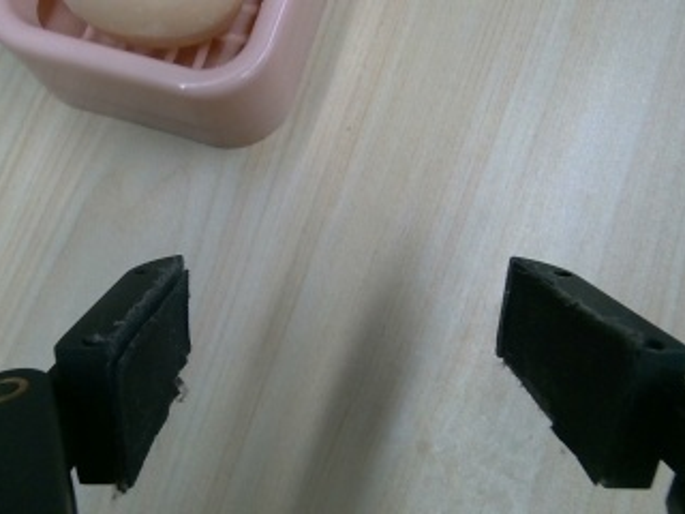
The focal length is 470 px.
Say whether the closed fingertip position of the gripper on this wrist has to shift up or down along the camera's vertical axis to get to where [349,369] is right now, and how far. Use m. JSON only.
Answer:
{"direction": "down", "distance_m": 0.026}

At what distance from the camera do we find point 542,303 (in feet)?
0.29

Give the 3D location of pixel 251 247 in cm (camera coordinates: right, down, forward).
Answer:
(-2.8, -0.3, 14.1)

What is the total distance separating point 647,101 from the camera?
0.15m

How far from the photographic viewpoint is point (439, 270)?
0.14 metres

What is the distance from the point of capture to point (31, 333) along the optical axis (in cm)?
13.5

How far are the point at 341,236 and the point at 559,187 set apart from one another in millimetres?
69

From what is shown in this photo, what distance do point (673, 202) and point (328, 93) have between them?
11.1cm

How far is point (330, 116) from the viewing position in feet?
0.48

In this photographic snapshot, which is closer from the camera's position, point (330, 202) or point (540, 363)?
point (540, 363)

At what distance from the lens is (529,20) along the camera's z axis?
0.15m

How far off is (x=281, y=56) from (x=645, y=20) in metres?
0.12

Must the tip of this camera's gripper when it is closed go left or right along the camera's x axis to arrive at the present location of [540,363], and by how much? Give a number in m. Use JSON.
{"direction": "right", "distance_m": 0.037}

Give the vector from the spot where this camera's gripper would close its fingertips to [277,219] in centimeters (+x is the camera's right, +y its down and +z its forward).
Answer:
(-2.0, -1.9, 2.9)

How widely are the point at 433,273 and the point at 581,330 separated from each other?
0.07m

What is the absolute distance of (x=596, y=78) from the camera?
0.15 m

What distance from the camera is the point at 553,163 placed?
149 millimetres

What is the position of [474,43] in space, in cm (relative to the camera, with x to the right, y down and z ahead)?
(4.2, -6.9, 15.3)

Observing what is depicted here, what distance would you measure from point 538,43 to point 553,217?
57 millimetres

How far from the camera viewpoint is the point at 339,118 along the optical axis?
148 millimetres

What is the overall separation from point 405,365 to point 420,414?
15 millimetres

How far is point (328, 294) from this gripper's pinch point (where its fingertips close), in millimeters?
27

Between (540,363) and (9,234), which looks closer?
(540,363)

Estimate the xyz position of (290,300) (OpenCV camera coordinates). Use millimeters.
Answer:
(-16, 13, 140)
